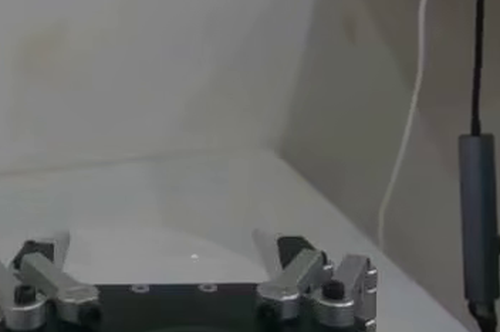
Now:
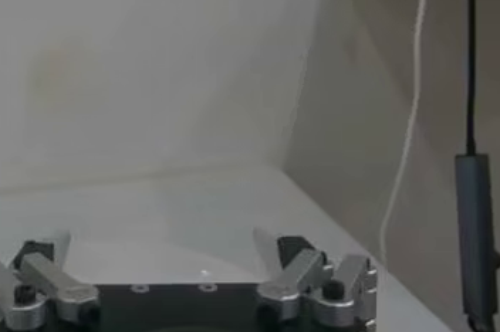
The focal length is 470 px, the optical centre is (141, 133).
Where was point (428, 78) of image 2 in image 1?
[430, 58]
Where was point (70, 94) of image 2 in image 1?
[59, 74]
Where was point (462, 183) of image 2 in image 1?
[466, 165]
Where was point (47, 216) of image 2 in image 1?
[36, 200]
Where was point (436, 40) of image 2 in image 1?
[439, 18]
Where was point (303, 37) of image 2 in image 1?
[301, 15]
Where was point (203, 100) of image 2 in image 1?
[198, 80]
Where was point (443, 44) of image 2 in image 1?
[447, 23]
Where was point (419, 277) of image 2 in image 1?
[417, 262]
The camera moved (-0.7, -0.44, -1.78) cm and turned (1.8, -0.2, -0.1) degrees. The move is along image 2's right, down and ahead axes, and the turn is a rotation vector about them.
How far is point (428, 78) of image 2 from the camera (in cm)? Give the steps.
In image 1: (430, 58)
Lens distortion: small
Without the rotation = (430, 58) rotated by (-1.8, 0.2, 0.1) degrees = (431, 73)
Disparity in y = 73 - 78 = -5 px, too small to triangulate
Depth by eye ≈ 60.3 cm
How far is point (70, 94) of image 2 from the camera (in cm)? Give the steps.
In image 1: (59, 74)
Lens distortion: small
Without the rotation = (59, 74) rotated by (-1.8, 0.2, 0.1) degrees = (61, 89)
Disparity in x = 61 - 70 = -9 px, too small to triangulate
Depth by eye ≈ 55.8 cm
